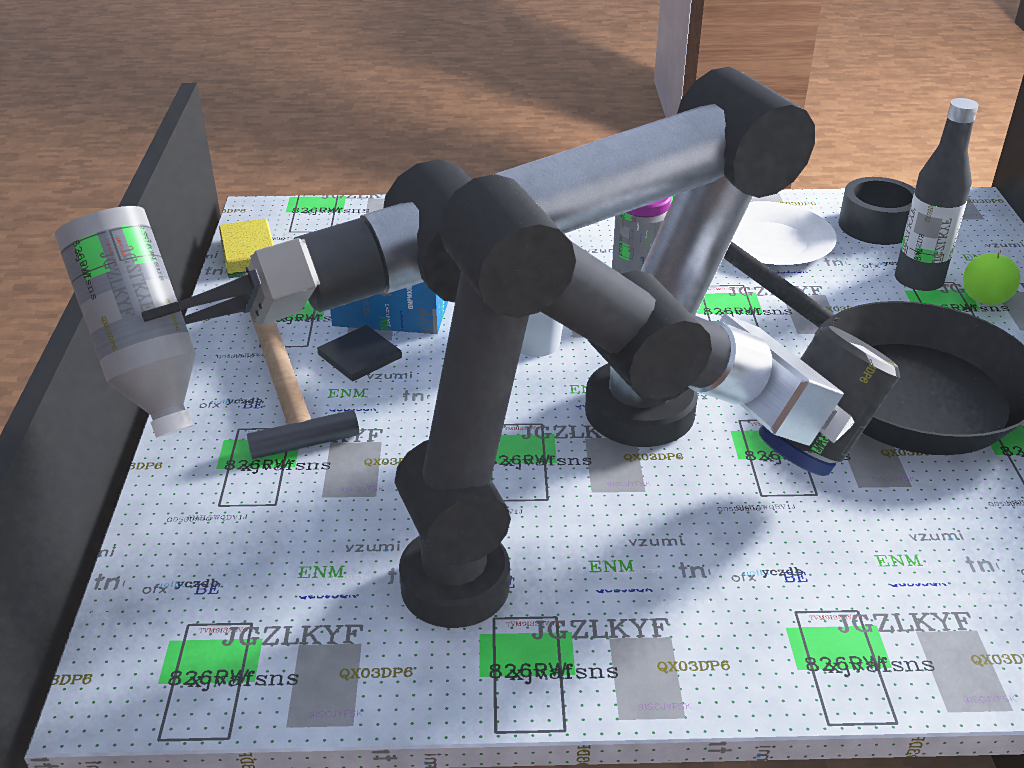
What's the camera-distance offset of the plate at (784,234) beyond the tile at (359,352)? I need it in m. ~0.22 metres
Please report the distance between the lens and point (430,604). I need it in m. ~0.95 metres
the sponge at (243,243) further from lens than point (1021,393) yes
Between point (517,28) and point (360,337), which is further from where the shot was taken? point (517,28)
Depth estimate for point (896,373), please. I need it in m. ~1.02 metres
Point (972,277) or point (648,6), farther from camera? point (648,6)
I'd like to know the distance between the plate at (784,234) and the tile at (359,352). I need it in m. ~0.60 metres
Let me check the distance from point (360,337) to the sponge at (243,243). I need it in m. ~0.25 metres
